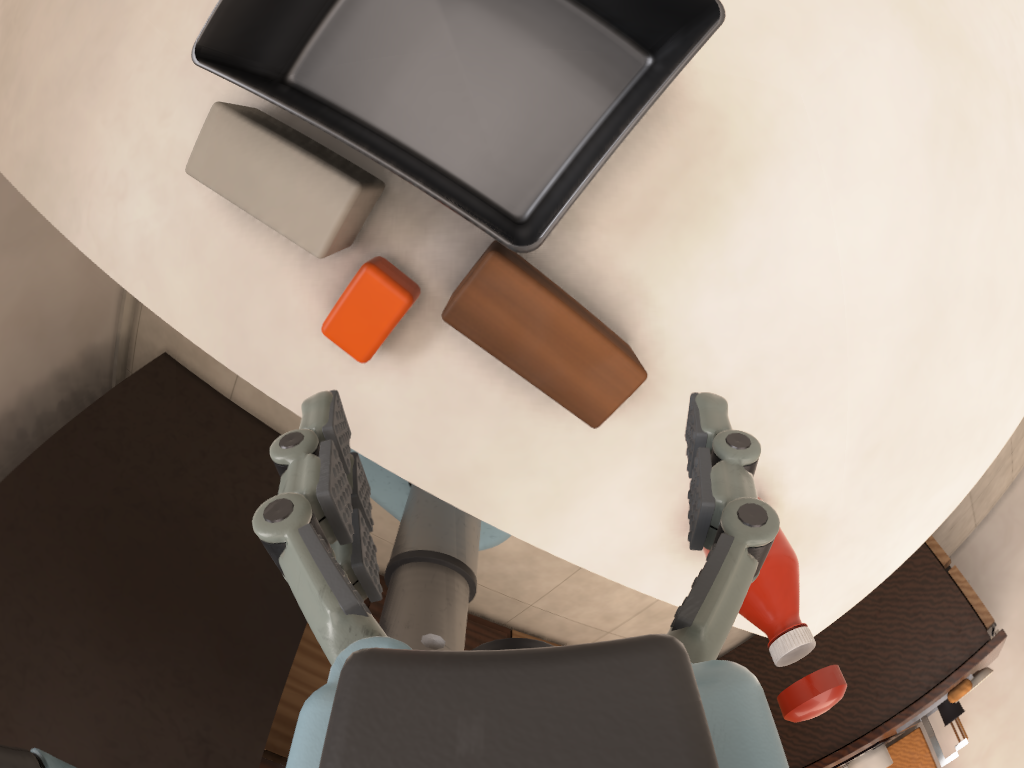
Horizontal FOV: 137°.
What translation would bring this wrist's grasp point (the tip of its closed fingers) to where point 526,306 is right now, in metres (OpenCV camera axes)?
(0.005, -0.058, 0.084)

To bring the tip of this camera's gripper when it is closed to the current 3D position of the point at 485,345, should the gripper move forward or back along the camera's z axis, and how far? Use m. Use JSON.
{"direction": "forward", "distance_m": 0.094}

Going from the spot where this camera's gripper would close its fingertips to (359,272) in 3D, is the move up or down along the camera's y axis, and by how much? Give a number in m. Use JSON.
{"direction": "up", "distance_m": 0.083}

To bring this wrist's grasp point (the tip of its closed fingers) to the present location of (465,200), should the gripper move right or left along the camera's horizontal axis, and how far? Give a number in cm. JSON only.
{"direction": "left", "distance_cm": 2.5}

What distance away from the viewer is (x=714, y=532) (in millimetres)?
97

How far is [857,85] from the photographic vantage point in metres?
0.19

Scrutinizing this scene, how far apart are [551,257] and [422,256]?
0.08 metres

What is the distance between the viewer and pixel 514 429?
0.32 m

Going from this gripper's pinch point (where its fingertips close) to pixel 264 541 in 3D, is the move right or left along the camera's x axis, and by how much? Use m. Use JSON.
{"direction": "left", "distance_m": 0.057}

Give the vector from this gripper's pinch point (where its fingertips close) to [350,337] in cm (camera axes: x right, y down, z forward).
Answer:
(-10.5, -4.5, 11.1)

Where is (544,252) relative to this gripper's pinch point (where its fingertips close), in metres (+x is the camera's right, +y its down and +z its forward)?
(0.018, -0.100, 0.119)

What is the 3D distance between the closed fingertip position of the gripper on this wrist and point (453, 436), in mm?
189

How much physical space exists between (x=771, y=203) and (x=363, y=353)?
296mm

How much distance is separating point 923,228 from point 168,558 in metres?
1.33

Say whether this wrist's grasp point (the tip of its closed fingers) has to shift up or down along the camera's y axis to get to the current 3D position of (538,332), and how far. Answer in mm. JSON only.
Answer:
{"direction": "up", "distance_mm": 45}

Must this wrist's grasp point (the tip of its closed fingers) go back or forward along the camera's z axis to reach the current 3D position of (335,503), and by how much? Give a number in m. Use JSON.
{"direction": "back", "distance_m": 0.053}

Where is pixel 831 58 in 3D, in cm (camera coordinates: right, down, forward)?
(23.5, -23.9, 18.5)

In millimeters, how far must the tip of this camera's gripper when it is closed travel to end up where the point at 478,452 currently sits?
193

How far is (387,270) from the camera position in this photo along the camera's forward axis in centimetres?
24.7

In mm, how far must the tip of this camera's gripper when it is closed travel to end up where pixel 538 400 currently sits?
167
